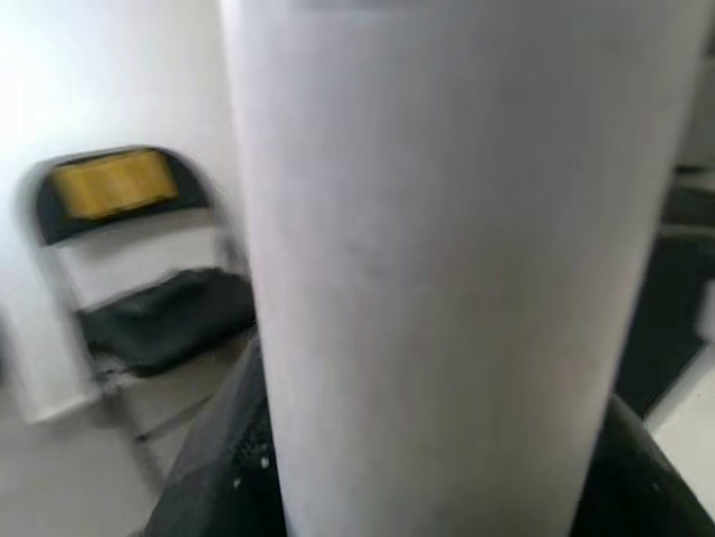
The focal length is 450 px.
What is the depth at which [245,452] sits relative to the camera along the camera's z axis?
6.0cm

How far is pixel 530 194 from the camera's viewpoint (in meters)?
0.047

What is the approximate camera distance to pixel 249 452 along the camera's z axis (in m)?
0.061

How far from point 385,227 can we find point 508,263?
0.014 m

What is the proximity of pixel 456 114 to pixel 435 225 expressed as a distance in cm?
1.1

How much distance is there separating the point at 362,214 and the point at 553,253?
0.070ft

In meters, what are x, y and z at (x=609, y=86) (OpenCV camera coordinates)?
(0.025, -0.018, 0.045)

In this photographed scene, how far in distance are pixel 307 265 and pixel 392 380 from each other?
0.057 feet

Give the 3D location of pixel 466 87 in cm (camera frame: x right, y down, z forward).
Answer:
(1.1, -1.8, 4.4)

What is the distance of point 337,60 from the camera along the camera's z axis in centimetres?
4.5

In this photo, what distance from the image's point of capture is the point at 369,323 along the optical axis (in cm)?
5.3

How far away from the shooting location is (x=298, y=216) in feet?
0.172

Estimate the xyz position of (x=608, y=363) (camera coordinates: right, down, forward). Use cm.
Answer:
(3.4, 1.3, 6.0)

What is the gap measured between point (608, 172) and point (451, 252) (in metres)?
0.019

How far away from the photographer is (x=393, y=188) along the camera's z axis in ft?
0.157

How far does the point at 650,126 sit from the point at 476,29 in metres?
0.022

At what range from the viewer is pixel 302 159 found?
5.0cm

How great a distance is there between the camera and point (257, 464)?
0.198 ft
